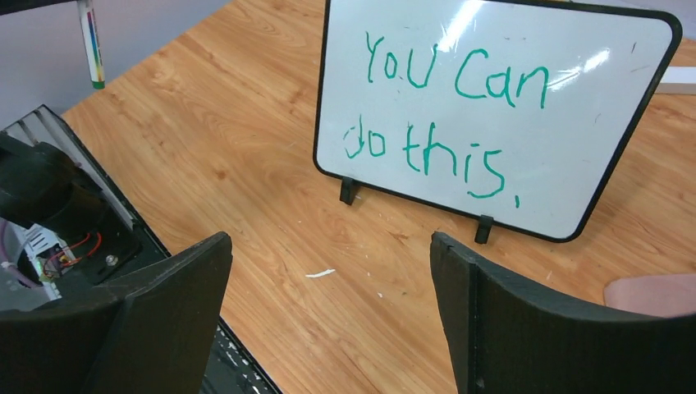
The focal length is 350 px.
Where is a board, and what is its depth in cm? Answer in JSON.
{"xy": [484, 94], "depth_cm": 33.0}
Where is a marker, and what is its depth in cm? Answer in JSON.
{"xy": [95, 52], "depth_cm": 28.7}
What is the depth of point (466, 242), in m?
0.40
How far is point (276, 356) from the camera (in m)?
0.36
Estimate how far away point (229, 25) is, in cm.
67.6
